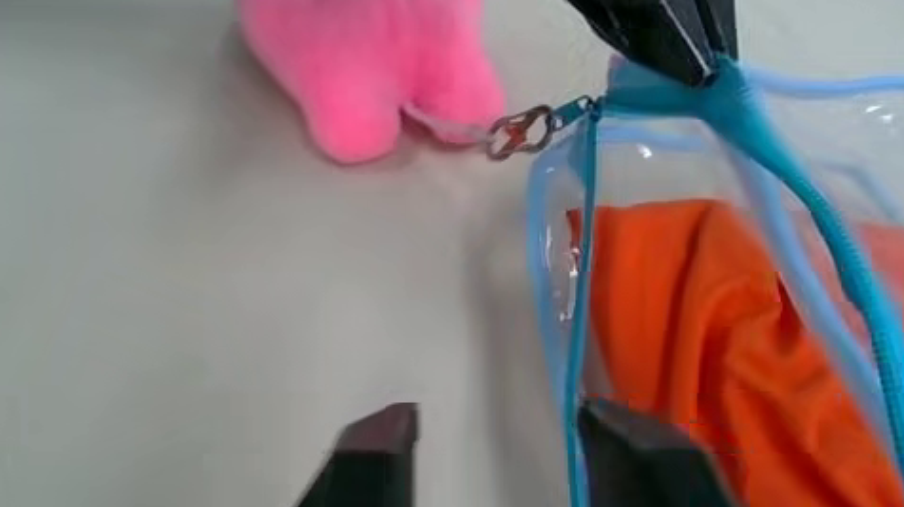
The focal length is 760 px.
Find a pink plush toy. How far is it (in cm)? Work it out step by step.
Pixel: (373, 31)
Edge pixels: (260, 62), (480, 19)
Span in the image = √((480 − 260)² + (62 − 19)²) = 224 px
Actual span ≈ 7.7 cm
Distance from the camera = focal length × actual span ÷ span in the image = 760 × 7.7 ÷ 224 = 26.1 cm
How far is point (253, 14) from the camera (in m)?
0.255
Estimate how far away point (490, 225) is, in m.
0.253
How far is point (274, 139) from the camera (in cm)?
27.1
